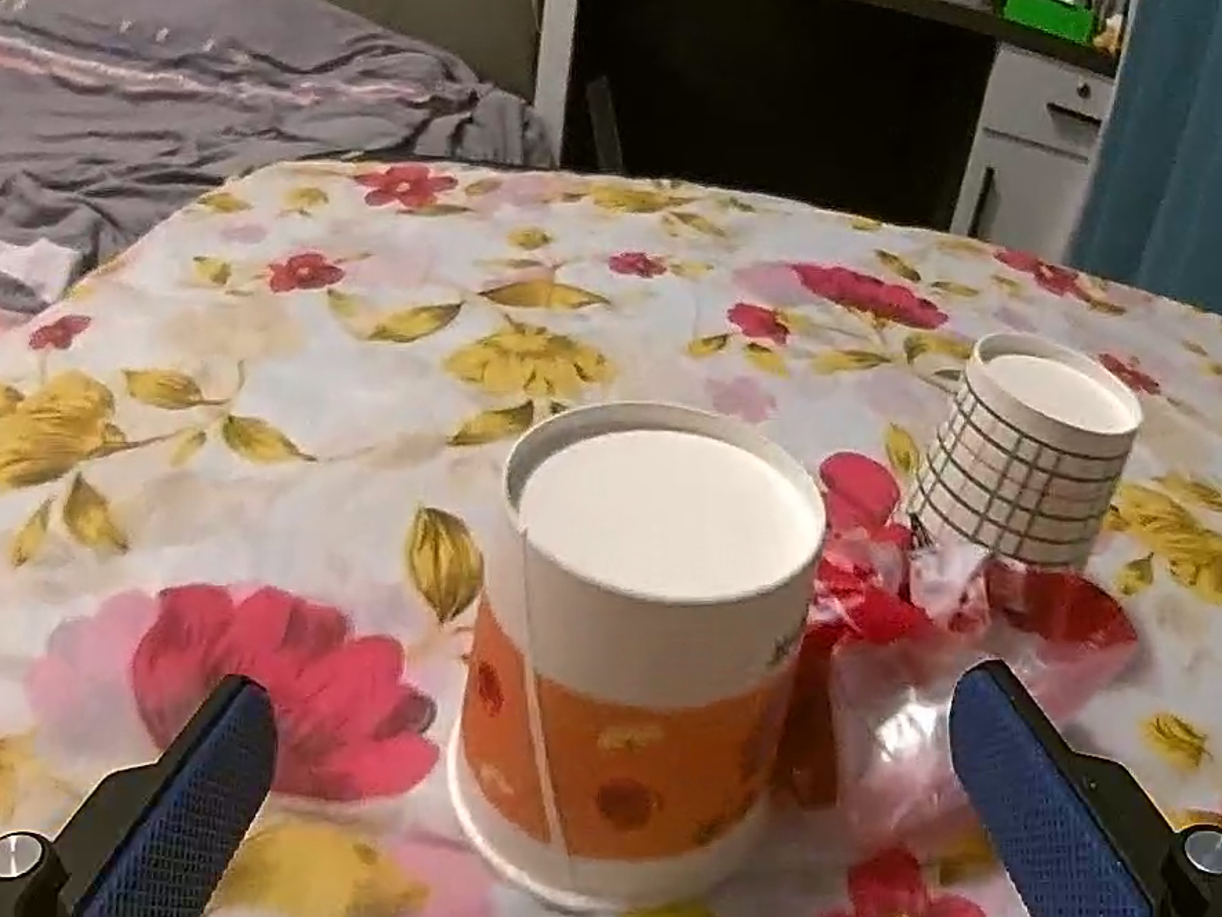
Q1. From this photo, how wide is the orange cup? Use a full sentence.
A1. Edge to edge, the orange cup spans 5.4 cm.

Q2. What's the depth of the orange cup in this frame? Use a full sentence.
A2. From the lens, the orange cup is about 12.3 cm away.

